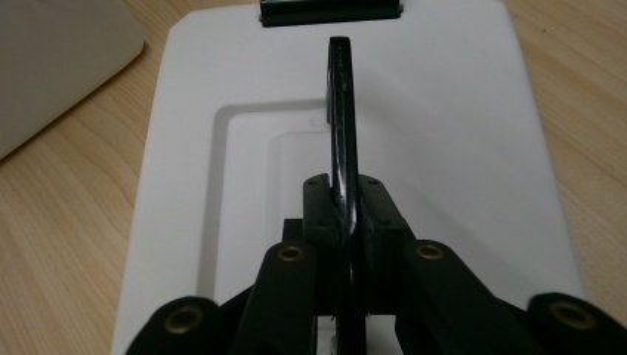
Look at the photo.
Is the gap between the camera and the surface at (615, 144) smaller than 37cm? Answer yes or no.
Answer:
Yes
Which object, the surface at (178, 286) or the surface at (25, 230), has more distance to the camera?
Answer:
The surface at (25, 230)
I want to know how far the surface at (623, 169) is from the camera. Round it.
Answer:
15cm
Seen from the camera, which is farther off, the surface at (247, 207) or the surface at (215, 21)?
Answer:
The surface at (215, 21)
